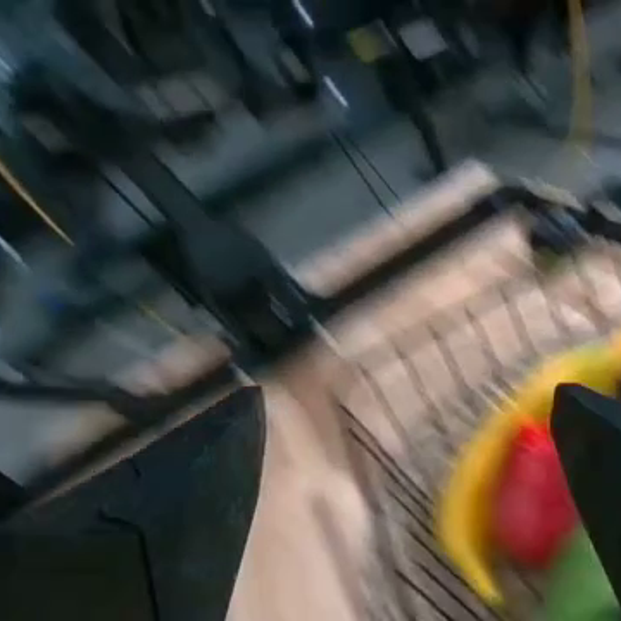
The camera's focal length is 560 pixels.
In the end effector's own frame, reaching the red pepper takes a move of 3 inches right, 7 inches down and 7 inches forward.
